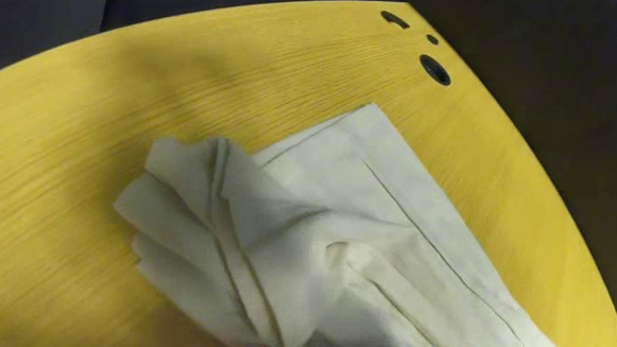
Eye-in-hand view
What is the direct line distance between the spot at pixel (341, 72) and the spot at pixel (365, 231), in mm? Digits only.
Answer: 157
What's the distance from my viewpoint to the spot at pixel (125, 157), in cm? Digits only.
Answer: 14.4
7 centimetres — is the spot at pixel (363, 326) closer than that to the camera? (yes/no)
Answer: No.
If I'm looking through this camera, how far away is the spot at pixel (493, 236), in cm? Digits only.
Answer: 27.3
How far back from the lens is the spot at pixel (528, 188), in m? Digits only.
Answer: 0.369
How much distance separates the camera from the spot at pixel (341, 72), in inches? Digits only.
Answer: 10.6
